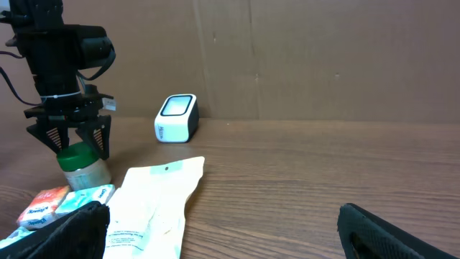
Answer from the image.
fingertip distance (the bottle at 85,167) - 396 millimetres
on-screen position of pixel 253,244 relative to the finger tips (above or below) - below
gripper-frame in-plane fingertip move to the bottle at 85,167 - left by 250 millimetres, down by 157 millimetres
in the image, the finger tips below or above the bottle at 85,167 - below
